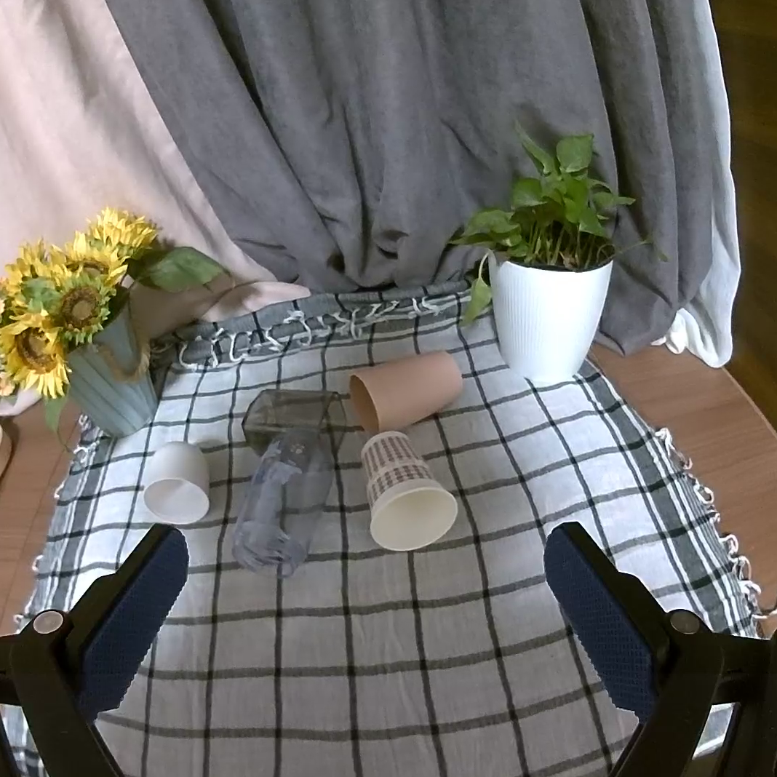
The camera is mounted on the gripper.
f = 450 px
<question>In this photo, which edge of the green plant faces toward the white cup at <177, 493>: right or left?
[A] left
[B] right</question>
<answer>[A]</answer>
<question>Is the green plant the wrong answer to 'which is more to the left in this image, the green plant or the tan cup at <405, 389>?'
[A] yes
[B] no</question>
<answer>[A]</answer>
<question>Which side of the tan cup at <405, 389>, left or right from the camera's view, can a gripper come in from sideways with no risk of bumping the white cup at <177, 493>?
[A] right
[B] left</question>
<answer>[A]</answer>
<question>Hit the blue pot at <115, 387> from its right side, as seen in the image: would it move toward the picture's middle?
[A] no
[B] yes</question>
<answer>[A]</answer>
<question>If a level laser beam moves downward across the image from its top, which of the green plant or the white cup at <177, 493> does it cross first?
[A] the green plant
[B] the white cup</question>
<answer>[A]</answer>
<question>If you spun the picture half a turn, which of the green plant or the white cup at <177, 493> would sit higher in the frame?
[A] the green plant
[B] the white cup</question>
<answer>[B]</answer>
